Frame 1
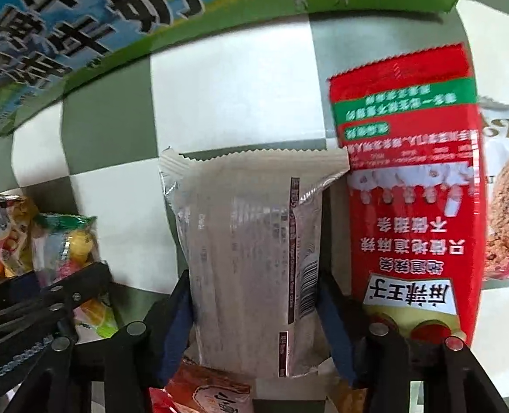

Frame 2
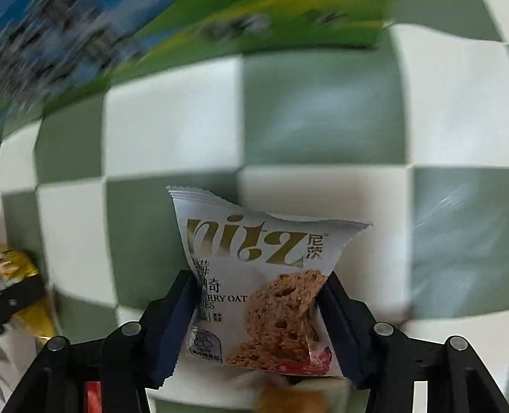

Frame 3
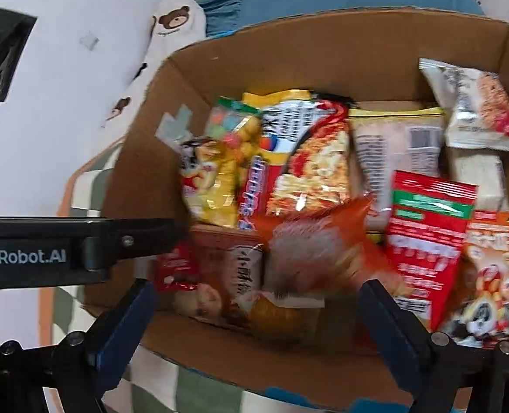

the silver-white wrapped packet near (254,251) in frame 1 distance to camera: 91 mm
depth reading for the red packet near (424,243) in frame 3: 149 mm
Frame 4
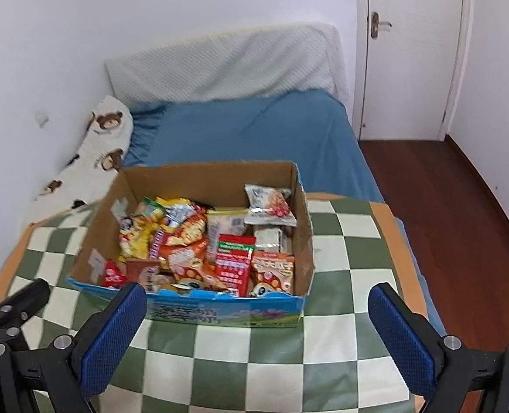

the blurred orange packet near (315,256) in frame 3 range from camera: 151 mm
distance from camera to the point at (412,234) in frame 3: 153 mm
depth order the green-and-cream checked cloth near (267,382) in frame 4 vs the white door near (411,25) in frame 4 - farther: The white door
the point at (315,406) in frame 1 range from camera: 117 mm
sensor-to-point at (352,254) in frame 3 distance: 145 mm
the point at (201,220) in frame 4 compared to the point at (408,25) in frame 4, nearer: The point at (201,220) in frame 4
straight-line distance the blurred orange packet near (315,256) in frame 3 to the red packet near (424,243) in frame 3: 75 mm
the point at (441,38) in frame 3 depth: 147 mm
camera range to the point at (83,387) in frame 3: 49 mm
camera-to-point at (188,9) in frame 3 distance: 1045 mm
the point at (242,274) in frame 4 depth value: 393 mm
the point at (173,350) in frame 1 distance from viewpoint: 75 mm
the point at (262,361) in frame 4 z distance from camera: 338 mm
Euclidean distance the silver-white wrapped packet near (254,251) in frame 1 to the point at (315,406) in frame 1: 106 mm
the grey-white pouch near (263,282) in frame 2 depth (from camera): 102 mm
